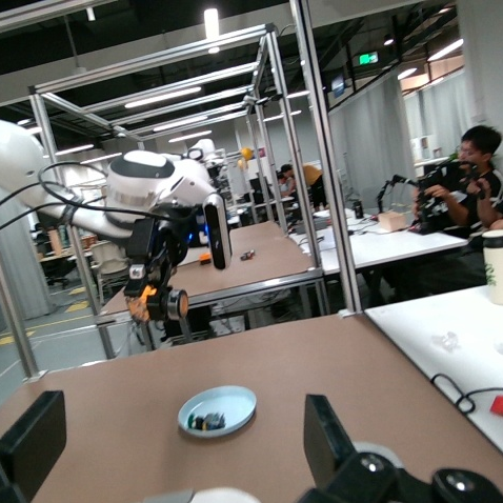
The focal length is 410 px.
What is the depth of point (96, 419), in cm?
105.7
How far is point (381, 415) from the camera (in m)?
0.819
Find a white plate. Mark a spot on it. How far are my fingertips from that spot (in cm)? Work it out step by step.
Where the fingertips would meet: at (188, 402), depth: about 16.4 cm
White plate: at (235, 402), depth: about 96.0 cm
Forward = object depth - fingertip depth = 96.0 - 16.4 = 79.6 cm
Right of the fingertips: about 5.8 cm
Down from the fingertips: about 29.1 cm
Distance = sqrt(forward^2 + right^2 + down^2) = sqrt(79.6^2 + 5.8^2 + 29.1^2) = 85.0 cm
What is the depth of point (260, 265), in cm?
239.1
